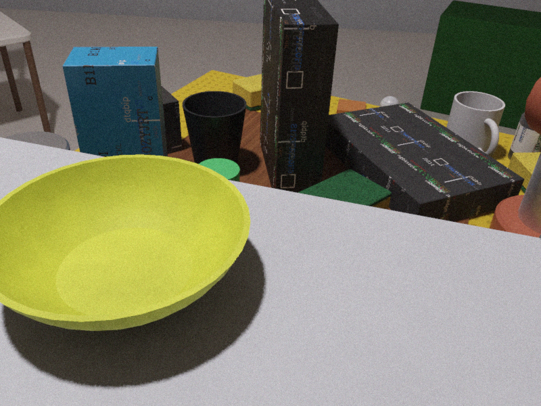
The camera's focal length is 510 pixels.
Which one is more in the foreground, the spot at pixel <127, 149> or the bowl near <118, 241>?

the bowl near <118, 241>

I'd like the distance from the camera to the mug near <476, 120>.

72.6 cm

Along the viewing direction, how far away is the box near <420, 162>?

67.4 cm

How far is the spot at pixel <337, 176> from me, looking through this camera?

64.3 cm

